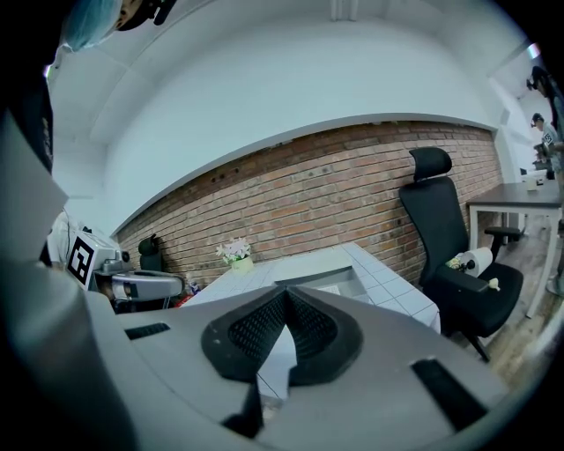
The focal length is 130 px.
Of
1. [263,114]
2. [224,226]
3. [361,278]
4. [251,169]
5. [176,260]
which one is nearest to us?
[361,278]

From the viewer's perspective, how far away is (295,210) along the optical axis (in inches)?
31.01

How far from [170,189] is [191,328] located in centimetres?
123.1

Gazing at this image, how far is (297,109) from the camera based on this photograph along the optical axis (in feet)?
1.97

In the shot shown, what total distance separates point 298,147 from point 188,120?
0.86 m

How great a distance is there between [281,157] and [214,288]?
826 mm

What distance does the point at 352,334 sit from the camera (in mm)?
42

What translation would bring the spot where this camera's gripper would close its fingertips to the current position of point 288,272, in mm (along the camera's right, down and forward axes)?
(22, 109, 312)

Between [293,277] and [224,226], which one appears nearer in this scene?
[293,277]

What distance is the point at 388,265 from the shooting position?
708 millimetres

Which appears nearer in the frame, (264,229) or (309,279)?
(309,279)

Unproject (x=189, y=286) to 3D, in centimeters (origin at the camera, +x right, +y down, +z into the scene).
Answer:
(-76.3, 51.2, 87.7)

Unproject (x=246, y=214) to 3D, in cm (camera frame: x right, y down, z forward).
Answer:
(-24.5, -5.6, 84.6)

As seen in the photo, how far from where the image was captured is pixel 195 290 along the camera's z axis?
0.88m

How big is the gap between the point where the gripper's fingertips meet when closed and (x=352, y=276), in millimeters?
334

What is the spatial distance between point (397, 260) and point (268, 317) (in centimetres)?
98.1

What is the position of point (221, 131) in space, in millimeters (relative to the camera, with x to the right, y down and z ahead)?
(-385, -564, 683)

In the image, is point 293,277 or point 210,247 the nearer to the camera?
point 293,277

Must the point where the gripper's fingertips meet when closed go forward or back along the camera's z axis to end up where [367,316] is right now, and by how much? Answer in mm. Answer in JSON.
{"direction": "back", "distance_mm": 54}

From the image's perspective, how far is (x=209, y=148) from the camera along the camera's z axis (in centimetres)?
70.5

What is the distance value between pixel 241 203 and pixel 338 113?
0.78 m

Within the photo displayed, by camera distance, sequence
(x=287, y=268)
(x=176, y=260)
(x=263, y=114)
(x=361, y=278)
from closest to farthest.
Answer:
(x=361, y=278) → (x=287, y=268) → (x=263, y=114) → (x=176, y=260)

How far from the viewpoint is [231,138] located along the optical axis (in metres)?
0.68

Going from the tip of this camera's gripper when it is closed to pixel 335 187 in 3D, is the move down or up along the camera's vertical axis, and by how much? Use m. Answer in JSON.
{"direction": "up", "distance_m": 0.263}

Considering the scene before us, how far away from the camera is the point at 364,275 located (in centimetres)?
38.0

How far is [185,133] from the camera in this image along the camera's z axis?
73.0 centimetres

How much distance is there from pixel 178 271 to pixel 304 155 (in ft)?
4.72
